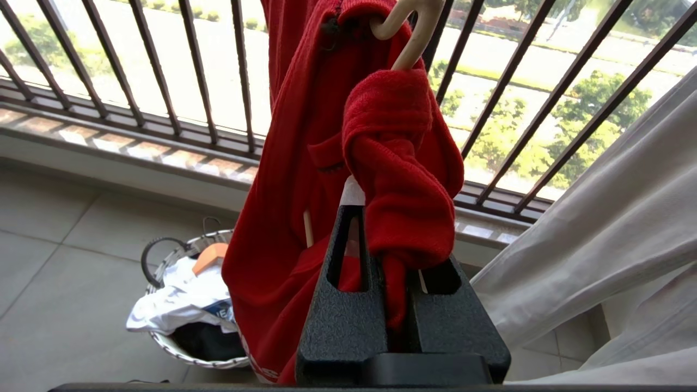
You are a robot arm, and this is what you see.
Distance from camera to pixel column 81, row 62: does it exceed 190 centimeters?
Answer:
no
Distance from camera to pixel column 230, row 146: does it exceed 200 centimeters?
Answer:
no
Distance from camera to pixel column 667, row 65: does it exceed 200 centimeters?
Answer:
no
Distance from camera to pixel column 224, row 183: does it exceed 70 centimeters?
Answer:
yes
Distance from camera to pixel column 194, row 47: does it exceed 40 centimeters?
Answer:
yes
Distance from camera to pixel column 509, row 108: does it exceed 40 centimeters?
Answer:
yes
